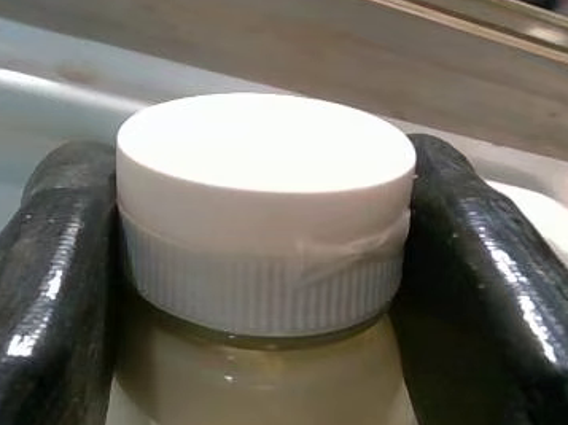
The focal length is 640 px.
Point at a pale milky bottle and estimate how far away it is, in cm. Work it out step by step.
Location: (260, 401)
Edge pixels: (131, 305), (387, 305)
Span in the image = 387 - 131 = 256 px
Physical span ≈ 3.0 cm
Depth = focal length * physical span / span in the image = 640 * 3.0 / 256 = 7.5 cm
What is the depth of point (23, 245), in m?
0.065
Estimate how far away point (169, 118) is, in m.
0.084
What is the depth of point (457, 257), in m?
0.066
